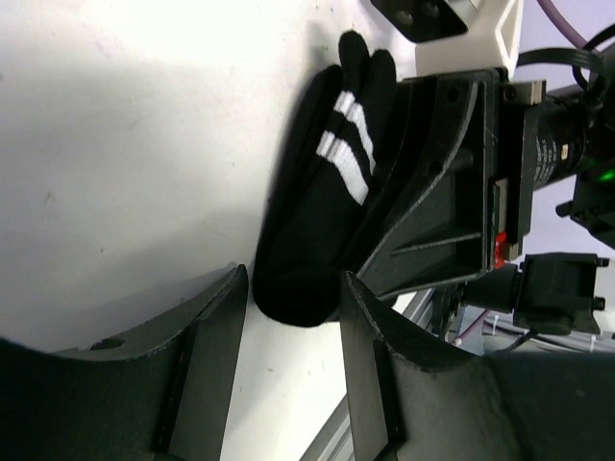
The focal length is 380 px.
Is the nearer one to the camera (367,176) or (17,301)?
(17,301)

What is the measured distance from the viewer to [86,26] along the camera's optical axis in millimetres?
96

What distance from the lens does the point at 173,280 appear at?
12.9 cm

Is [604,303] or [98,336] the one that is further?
[604,303]

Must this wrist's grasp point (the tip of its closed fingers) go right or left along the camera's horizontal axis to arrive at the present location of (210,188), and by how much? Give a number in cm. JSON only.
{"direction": "left", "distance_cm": 2.9}

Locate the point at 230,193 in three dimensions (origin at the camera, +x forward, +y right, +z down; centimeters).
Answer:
(14.5, -2.9, -1.5)

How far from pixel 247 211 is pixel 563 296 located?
0.38m

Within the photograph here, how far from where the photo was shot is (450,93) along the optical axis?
17.7 cm

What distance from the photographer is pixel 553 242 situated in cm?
66.8

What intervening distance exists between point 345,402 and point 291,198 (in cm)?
16.6

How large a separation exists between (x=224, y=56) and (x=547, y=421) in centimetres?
13.9

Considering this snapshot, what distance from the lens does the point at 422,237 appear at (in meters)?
0.19

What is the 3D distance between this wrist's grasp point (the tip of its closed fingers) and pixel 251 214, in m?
0.03

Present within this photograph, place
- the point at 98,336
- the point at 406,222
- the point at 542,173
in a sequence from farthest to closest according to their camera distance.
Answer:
the point at 542,173, the point at 406,222, the point at 98,336

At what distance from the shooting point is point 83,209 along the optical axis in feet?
0.33

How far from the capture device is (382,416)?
6.3 cm

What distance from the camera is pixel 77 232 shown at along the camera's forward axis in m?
0.10

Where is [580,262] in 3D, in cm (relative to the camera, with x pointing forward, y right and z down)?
(39.4, 29.1, 3.1)

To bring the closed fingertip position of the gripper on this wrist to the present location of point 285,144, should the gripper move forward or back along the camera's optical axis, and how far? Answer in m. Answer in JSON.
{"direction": "forward", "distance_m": 0.020}

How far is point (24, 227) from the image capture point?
9.1 cm

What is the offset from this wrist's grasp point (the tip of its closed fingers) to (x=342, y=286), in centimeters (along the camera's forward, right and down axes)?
(-1.0, 1.9, 0.2)

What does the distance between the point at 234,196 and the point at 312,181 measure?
0.04 m

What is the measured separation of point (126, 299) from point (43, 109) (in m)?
0.06

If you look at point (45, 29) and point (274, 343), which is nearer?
point (45, 29)

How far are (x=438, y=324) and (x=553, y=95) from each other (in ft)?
0.89

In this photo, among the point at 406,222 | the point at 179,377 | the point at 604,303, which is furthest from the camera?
the point at 604,303

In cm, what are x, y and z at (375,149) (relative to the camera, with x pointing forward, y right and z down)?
(18.2, 3.3, -4.0)
